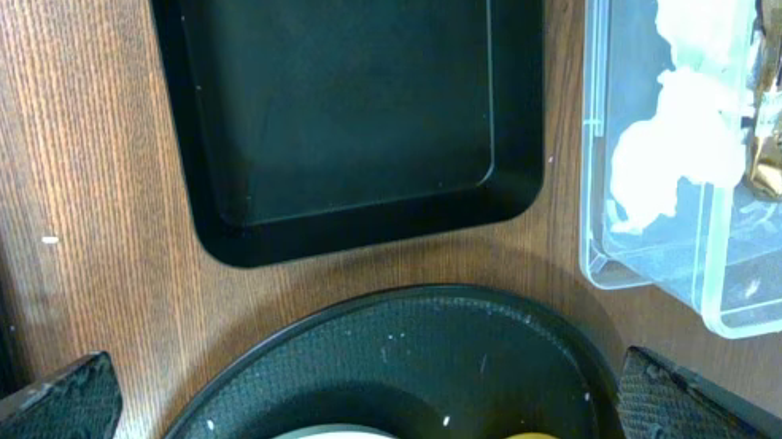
measured fingertip distance to the small black tray at pixel 348,18 = 226 mm
